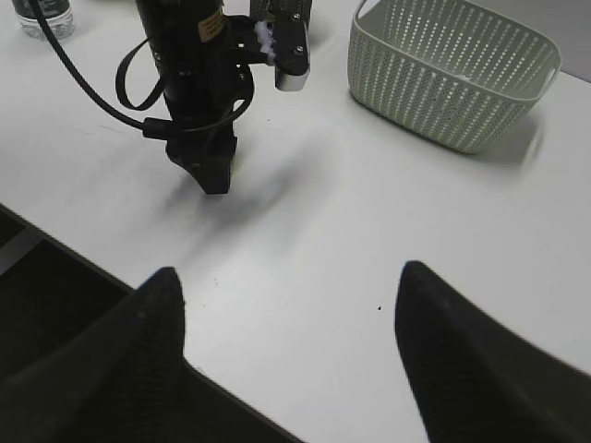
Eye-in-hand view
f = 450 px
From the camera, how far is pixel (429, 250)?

403mm

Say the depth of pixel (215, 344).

330mm

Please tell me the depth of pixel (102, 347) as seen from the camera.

80mm

